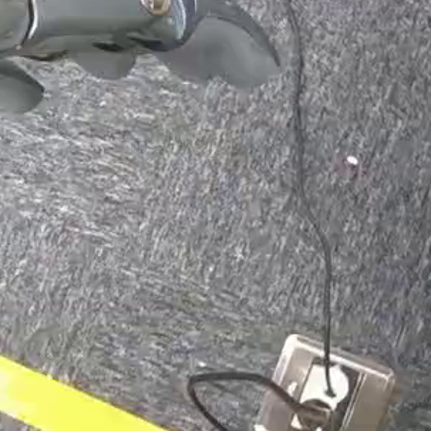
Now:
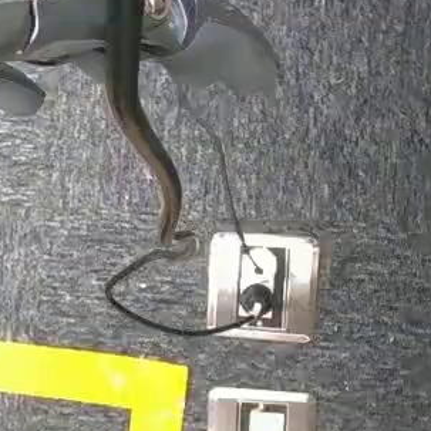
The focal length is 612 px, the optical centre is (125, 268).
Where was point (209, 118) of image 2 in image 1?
[320, 215]
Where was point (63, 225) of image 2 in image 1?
[137, 277]
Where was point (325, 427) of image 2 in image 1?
out of view
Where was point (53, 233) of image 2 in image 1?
[125, 283]
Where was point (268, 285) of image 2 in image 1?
[331, 404]
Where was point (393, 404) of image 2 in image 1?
out of view
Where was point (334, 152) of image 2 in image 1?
out of view
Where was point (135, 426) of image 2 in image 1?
out of view
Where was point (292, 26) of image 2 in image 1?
out of view
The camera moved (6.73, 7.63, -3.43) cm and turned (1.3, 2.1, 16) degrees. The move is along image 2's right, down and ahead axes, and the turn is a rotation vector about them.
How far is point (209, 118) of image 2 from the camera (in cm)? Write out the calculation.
Same point in image 1: (320, 215)
Lens distortion: small
Without the rotation = (320, 215) rotated by (-1.3, -2.1, -16) degrees = (276, 181)
Disparity in x = 276 - 209 = 67 px
Pixels from centre = 276 - 125 = 151 px
Depth = (focal length × move right - pixels from centre × move ahead) / disparity = (612 × 6.73 - 151 × (-3.43)) / 67 = (4118.76 - (-517.93)) / 67 = 4636.69 / 67 = 69.2 cm
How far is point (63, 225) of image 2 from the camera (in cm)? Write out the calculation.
Same point in image 1: (137, 277)
Lens distortion: small
Without the rotation = (137, 277) rotated by (-1.3, -2.1, -16) degrees = (119, 290)
Disparity in y = 290 - 225 = 65 px
Pixels from centre = 290 - 268 = 22 px
Depth = (focal length × move down - pixels from centre × move ahead) / disparity = (612 × 7.63 - 22 × (-3.43)) / 65 = (4669.56 - (-75.46)) / 65 = 4745.02 / 65 = 73.0 cm
